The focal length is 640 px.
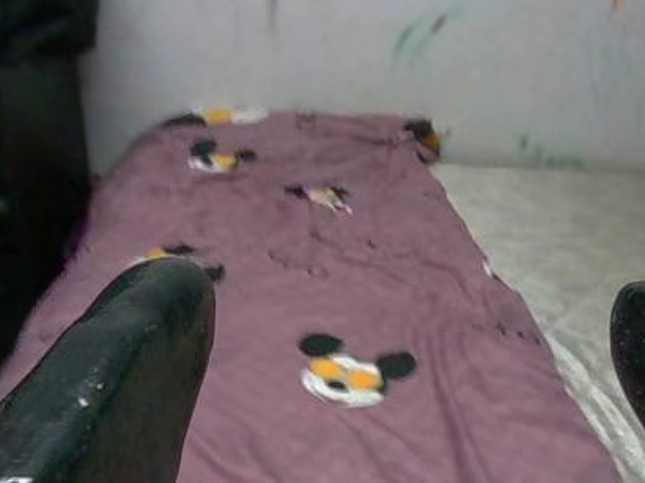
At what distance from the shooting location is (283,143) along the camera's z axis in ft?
4.211

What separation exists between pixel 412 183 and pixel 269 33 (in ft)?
1.399

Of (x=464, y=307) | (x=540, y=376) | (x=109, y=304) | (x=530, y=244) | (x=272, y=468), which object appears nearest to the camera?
(x=109, y=304)

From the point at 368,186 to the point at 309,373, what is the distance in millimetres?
543

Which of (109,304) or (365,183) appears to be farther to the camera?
(365,183)

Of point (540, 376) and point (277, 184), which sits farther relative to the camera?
point (277, 184)

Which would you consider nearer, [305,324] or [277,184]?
[305,324]

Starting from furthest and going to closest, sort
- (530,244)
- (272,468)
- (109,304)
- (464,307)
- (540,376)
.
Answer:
(530,244) > (464,307) > (540,376) > (272,468) > (109,304)

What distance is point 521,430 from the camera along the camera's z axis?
634 mm

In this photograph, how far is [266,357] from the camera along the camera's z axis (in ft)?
2.436

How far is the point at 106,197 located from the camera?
112.1 centimetres

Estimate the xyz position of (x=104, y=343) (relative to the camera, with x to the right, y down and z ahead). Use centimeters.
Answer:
(-2.4, 1.1, 7.3)

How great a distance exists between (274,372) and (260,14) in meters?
0.842

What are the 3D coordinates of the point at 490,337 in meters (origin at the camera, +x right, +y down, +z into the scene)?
(0.209, 0.119, 0.782)

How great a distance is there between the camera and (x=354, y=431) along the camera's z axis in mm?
640

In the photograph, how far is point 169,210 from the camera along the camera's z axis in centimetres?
104.3

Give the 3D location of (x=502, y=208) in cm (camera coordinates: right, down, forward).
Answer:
(34.9, -6.4, 121.8)

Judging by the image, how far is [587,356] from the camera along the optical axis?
79.3 centimetres

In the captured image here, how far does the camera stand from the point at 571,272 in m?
0.995

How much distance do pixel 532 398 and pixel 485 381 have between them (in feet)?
0.180

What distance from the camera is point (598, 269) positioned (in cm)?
101.2

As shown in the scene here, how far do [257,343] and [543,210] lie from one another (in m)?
0.708

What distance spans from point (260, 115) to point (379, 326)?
2.256 ft
